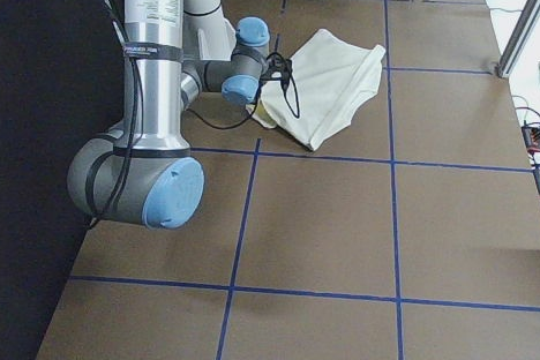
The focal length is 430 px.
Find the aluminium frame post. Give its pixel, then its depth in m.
(535, 13), 1.225 m
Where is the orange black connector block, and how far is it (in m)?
(533, 136), 1.374 m
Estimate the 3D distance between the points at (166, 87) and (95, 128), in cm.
66.7
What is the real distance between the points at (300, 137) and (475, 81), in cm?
63.7
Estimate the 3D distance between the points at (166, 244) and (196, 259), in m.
0.093
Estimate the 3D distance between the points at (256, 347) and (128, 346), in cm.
28.3
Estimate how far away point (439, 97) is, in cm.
138.7
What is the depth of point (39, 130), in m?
0.950
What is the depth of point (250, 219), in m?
1.124
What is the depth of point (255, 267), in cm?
105.0
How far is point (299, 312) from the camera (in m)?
0.985
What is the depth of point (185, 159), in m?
0.665
